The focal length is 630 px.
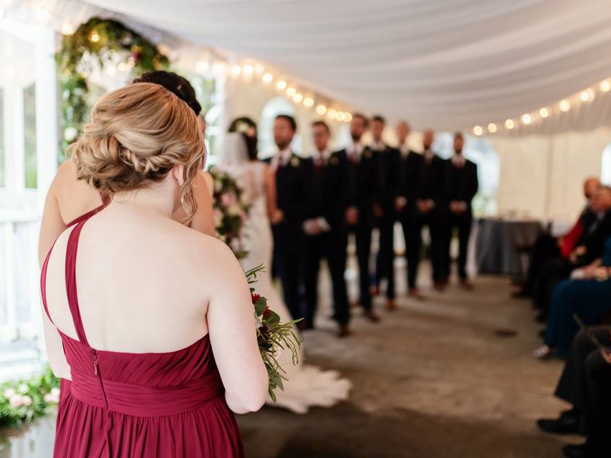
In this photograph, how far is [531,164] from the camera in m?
9.88

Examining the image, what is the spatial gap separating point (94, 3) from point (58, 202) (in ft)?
6.00

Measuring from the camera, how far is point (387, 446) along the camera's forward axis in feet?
10.7

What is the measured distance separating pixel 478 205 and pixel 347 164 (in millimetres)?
5515

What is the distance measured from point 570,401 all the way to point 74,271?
3.00m

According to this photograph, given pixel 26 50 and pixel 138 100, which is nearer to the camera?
pixel 138 100

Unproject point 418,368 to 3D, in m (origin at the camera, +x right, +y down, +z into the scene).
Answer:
(0.83, 1.03, 4.62)

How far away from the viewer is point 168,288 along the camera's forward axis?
128cm

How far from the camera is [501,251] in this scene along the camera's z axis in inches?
347

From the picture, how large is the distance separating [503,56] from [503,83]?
1.01 m

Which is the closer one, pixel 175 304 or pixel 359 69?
pixel 175 304

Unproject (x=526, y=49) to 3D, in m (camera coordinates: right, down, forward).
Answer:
(1.51, -1.23, 4.28)

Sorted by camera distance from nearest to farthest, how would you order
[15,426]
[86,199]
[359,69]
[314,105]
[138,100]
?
[138,100] < [86,199] < [15,426] < [359,69] < [314,105]

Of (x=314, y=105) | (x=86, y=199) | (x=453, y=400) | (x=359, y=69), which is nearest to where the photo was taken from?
(x=86, y=199)

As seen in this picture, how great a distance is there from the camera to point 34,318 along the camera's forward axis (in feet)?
13.9

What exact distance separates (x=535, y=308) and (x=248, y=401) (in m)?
5.85

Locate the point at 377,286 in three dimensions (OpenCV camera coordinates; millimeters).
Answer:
(818, 658, 7153)

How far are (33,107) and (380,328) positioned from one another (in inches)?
160

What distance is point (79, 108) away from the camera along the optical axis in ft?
13.5

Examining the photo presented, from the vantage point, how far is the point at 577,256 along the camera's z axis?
545 centimetres

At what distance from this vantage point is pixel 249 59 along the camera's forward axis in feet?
18.5

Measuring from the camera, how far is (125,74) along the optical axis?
4.65 m

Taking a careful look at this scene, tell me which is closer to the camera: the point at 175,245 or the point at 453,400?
the point at 175,245
